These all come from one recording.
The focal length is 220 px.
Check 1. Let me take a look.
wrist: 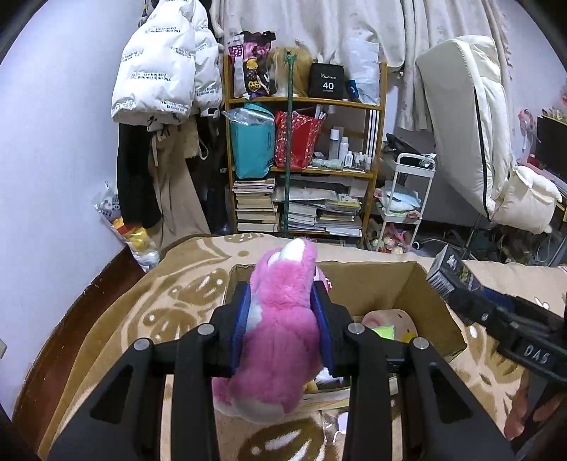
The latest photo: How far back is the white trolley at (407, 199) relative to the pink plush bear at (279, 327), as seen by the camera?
approx. 79.8 centimetres
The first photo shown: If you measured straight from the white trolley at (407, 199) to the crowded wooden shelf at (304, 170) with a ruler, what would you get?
approx. 50.1 centimetres
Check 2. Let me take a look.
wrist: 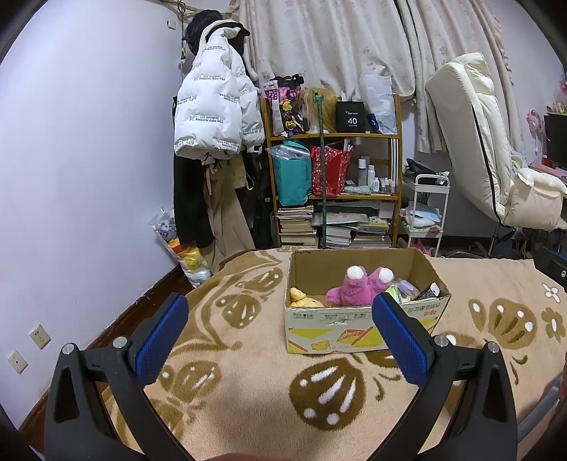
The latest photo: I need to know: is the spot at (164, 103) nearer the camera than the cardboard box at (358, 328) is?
no
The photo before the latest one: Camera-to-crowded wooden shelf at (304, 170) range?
approx. 95.7 centimetres
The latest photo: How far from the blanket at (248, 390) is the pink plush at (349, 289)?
approx. 20.8 centimetres
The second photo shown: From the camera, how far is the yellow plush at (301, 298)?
approx. 32.1 centimetres
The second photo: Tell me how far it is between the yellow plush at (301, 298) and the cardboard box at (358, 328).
approx. 9.8 centimetres
